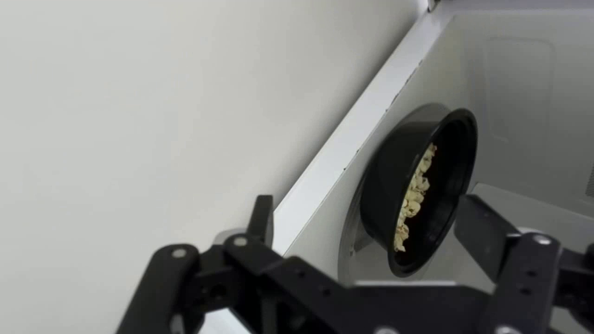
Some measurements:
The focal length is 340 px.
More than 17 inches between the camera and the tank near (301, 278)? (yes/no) Tank not found.
